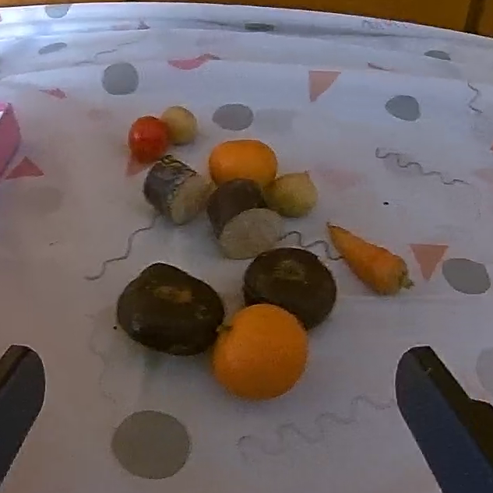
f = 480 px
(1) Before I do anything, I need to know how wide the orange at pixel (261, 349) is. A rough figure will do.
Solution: ~4 cm
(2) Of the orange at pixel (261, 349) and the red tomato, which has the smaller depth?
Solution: the orange
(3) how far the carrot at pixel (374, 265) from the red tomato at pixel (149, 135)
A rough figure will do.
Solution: ~16 cm
